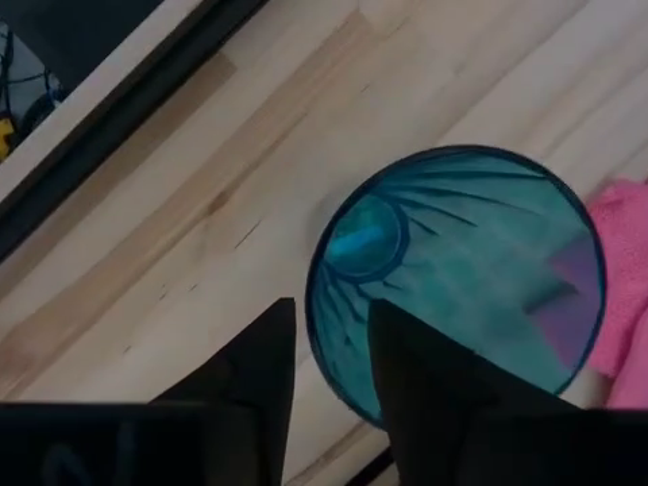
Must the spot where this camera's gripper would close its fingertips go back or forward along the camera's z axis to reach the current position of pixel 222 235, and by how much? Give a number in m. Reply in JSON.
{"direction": "forward", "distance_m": 0.165}

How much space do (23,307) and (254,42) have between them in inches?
8.72

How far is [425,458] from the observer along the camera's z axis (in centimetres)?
7.5

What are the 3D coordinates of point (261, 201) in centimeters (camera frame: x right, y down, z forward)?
(-4.0, -2.6, 27.4)

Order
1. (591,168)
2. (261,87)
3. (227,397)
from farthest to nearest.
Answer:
1. (591,168)
2. (261,87)
3. (227,397)

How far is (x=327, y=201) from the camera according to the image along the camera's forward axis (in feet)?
0.914

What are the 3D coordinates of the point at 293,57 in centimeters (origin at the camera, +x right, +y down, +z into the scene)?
(-1.9, -11.2, 26.3)

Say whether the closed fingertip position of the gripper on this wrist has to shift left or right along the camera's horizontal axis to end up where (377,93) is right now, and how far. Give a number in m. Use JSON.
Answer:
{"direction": "right", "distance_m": 0.029}

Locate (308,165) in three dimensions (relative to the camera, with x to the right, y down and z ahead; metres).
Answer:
(-0.010, -0.048, 0.274)

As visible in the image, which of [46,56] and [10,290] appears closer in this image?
[10,290]

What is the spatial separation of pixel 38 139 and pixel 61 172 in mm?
25

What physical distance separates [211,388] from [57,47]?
676 mm

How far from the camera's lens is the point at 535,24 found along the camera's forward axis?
0.276 m

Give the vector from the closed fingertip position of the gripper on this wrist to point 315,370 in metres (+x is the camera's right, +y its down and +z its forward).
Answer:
(-0.010, 0.066, 0.185)

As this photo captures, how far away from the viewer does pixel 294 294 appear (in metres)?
0.286

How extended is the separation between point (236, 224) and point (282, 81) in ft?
0.302

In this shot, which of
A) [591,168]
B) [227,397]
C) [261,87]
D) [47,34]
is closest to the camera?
[227,397]

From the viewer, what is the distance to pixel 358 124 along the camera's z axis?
0.273m

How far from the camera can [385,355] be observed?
94 mm

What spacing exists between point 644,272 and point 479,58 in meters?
0.178

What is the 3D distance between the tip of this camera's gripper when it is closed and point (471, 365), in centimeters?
4.3

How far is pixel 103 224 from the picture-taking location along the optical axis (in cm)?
26.5

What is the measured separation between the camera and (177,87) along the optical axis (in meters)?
0.256

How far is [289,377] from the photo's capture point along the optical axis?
8.6 cm

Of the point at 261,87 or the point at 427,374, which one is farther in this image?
the point at 261,87

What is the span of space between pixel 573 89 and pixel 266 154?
0.198m
